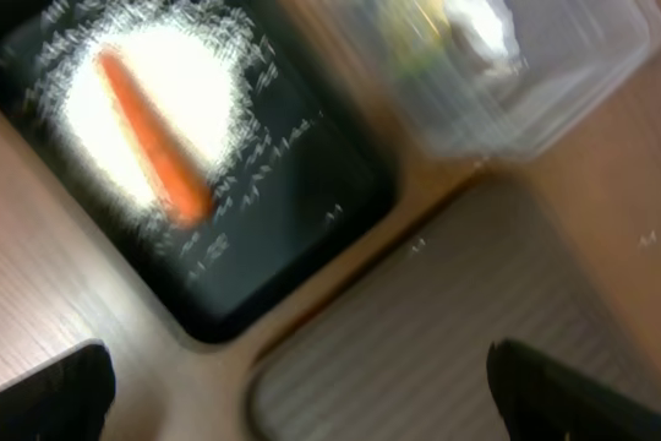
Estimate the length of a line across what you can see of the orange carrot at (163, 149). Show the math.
Physical size ≈ 12.5 cm
Endpoints: (122, 62), (198, 222)
Size in the image = √((198 − 122)² + (222 − 62)²) = 177 px
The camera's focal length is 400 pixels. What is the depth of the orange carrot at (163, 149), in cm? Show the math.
Depth = focal length × physical size / size in the image = 400 × 12.5 / 177 = 28.2 cm
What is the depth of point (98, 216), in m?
0.287
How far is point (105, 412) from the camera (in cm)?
9.4
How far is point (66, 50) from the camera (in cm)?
28.0
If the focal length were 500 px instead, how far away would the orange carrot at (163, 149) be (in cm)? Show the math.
Depth = focal length × physical size / size in the image = 500 × 12.5 / 177 = 35.3 cm
